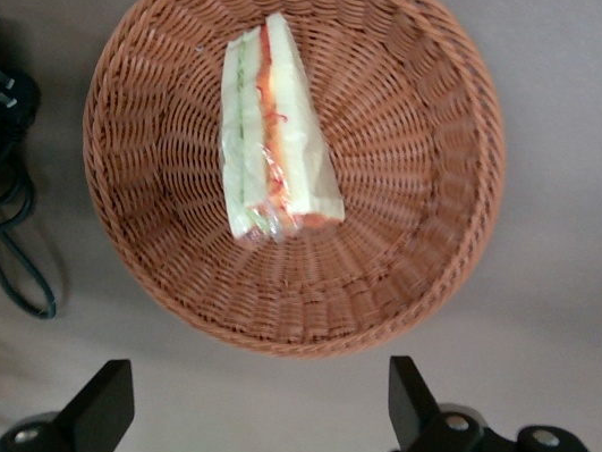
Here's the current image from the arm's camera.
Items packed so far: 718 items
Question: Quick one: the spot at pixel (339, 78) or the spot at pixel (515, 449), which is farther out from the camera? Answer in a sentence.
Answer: That would be the spot at pixel (339, 78).

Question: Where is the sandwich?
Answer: In the wicker basket.

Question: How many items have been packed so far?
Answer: 718 items

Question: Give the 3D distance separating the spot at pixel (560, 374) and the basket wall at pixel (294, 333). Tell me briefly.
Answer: Close to 25.0 cm.

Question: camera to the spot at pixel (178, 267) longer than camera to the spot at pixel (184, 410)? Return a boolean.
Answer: false

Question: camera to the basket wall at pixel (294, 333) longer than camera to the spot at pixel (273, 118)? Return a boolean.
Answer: true

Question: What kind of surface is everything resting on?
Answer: Everything is resting on a plain, smooth, light grey surface.

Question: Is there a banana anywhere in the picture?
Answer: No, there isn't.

